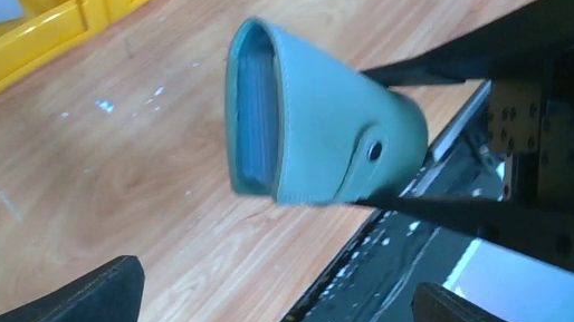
Operator: Give the along-axis distance from the fingertip plane to the card holder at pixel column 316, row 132.
a: 4 centimetres
b: 15 centimetres
c: 30 centimetres
d: 8 centimetres
Robot: d
Operator: Say whether the arm needs to shift left or right to align with the card holder.
a: right
b: left
Robot: a
